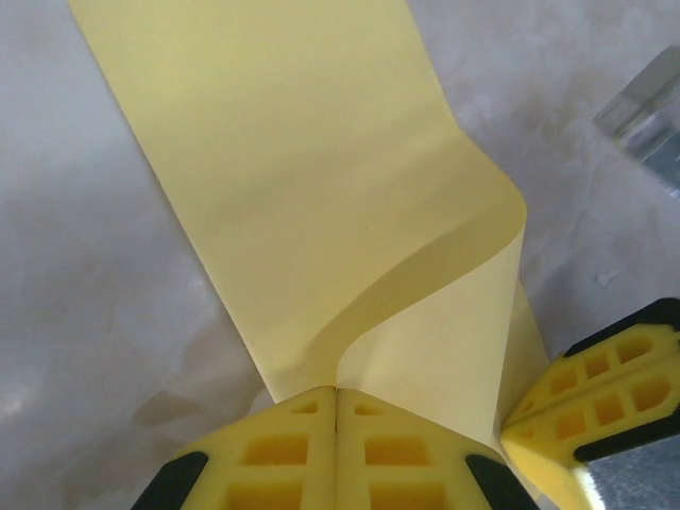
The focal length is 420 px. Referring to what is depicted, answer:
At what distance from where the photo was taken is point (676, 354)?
109 millimetres

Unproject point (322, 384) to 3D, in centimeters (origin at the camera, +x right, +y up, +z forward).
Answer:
(-0.3, -3.5, 11.6)

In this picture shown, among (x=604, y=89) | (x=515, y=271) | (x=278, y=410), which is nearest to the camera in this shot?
(x=278, y=410)

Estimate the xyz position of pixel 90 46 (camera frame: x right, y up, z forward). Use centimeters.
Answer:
(-5.8, 5.1, 9.9)

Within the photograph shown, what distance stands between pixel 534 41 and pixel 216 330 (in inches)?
6.60

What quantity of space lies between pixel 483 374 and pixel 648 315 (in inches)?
2.11

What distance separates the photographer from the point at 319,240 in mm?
121

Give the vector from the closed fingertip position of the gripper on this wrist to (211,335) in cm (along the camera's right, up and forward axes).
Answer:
(-3.1, 1.5, 1.2)

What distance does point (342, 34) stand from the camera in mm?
129

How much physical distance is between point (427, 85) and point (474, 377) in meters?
0.102

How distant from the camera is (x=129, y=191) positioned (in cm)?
10.0

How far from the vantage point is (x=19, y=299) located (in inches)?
3.50

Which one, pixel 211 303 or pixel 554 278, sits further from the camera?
pixel 554 278

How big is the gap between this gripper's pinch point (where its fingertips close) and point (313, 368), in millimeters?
24

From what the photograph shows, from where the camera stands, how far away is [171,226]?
0.340 feet

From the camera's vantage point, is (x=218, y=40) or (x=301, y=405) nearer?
(x=301, y=405)

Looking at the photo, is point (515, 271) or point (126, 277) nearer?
point (126, 277)

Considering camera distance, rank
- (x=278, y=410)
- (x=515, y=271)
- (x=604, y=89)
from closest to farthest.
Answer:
(x=278, y=410)
(x=515, y=271)
(x=604, y=89)

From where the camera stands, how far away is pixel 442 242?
0.143 metres

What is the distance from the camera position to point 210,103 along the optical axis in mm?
110

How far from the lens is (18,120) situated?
9.1 centimetres

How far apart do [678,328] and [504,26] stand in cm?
12.4

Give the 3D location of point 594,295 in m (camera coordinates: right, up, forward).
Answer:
(0.109, -0.016, 0.172)

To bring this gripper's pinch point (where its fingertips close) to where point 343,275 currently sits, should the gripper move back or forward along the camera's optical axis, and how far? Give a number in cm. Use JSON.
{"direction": "forward", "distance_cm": 3.0}

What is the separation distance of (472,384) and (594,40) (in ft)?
0.540

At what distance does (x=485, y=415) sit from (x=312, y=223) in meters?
0.090

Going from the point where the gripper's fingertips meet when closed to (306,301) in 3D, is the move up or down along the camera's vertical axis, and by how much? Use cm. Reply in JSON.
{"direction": "up", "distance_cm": 2.2}
